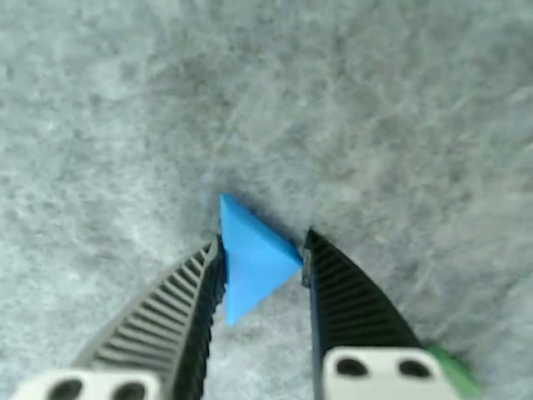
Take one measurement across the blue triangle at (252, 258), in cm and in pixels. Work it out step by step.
Physical size ≈ 2.3 cm
Edges: (226, 260), (300, 255)
Size in pixels = sqrt((300 - 226)^2 + (260 - 255)^2) = 74 px
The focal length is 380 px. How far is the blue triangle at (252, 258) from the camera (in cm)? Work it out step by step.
Depth = focal length * physical size / size in pixels = 380 * 2.3 / 74 = 11.8 cm
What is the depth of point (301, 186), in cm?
10.9
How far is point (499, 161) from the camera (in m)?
0.107
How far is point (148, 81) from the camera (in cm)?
8.9
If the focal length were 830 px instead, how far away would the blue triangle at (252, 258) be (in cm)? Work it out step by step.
Depth = focal length * physical size / size in pixels = 830 * 2.3 / 74 = 25.8 cm
